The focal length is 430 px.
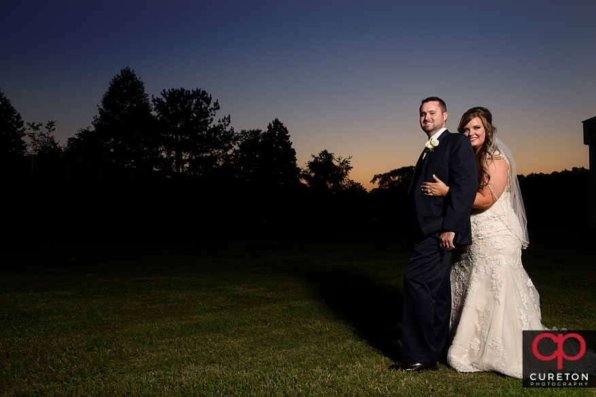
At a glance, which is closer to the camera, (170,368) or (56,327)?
(170,368)

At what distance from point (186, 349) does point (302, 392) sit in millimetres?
1775

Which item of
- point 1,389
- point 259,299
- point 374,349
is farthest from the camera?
point 259,299

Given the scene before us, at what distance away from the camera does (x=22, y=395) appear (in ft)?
11.3

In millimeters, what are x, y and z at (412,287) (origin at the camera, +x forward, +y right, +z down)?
(3740, 990, 768)

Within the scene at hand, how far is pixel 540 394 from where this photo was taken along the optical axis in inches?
128

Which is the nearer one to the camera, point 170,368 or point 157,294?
point 170,368

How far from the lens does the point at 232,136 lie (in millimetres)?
62719

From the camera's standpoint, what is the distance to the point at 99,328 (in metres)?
5.68

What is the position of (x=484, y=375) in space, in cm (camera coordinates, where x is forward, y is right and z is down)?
(367, 158, 150)

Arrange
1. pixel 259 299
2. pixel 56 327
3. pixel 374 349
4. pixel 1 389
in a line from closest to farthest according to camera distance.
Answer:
1. pixel 1 389
2. pixel 374 349
3. pixel 56 327
4. pixel 259 299

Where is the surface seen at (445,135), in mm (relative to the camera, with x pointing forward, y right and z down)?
(3801, 1292, -554)

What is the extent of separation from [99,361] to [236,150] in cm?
6944

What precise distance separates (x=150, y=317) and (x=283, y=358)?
9.27 feet

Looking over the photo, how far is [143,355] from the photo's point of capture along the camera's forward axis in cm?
444

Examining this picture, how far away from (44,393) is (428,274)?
3291 millimetres

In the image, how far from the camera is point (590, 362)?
12.5 feet

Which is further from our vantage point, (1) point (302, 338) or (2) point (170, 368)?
(1) point (302, 338)

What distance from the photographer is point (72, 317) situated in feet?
20.6

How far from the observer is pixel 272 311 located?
6.58 m

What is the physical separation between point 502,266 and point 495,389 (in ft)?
3.40

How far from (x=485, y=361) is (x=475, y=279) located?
691mm

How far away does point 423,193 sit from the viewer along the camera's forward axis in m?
3.78
